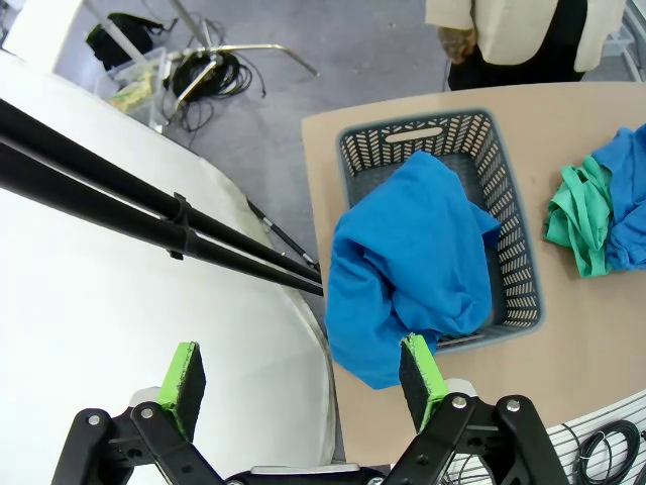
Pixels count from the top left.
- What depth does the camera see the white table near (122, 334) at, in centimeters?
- 49.0 cm
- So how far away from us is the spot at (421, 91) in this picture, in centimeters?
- 149.6 cm
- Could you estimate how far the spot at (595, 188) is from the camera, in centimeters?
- 44.1 cm
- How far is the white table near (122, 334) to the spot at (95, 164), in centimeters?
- 33.1 cm
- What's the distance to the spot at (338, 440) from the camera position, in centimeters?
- 132.0 cm
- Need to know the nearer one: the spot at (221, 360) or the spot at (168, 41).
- The spot at (221, 360)
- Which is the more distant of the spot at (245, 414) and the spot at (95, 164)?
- The spot at (245, 414)
